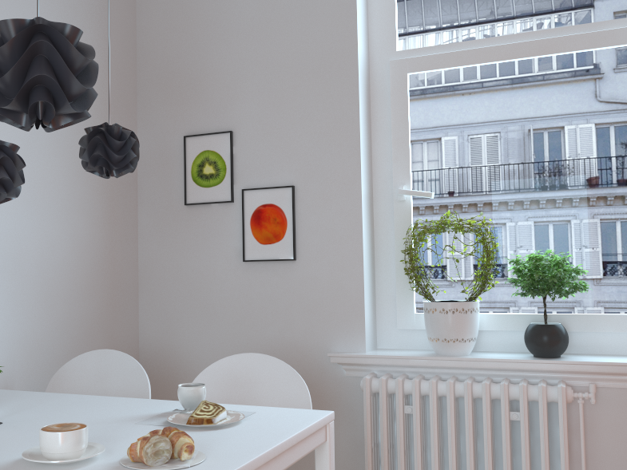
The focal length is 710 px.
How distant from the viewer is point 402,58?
309cm

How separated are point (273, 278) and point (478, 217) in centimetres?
89

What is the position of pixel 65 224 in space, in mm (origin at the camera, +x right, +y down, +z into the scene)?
(-1010, -42, 2820)

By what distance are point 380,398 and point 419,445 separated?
22 centimetres

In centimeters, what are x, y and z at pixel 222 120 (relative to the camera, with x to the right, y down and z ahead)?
(-41, -52, 319)

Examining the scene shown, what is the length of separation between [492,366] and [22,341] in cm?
175

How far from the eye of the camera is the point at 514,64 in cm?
295

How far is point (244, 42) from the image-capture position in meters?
3.17

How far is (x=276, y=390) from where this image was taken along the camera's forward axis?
90.5 inches

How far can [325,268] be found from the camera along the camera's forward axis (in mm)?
2996

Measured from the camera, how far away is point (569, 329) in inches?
111

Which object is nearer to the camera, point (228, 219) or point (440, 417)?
point (440, 417)

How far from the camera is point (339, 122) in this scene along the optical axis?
3004 mm

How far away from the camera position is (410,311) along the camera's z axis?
3028 millimetres

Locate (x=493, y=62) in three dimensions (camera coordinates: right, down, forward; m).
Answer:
(0.73, -0.71, 2.97)

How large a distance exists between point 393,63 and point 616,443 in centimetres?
172

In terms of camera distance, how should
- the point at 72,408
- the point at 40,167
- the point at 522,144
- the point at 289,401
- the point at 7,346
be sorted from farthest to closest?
the point at 522,144
the point at 40,167
the point at 7,346
the point at 289,401
the point at 72,408

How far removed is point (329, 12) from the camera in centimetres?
304

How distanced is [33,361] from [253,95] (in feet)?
4.79

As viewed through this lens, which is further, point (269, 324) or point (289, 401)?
point (269, 324)

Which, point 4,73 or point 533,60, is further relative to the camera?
point 533,60

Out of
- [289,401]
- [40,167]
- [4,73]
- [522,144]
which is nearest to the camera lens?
[4,73]

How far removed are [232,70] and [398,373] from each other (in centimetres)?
151
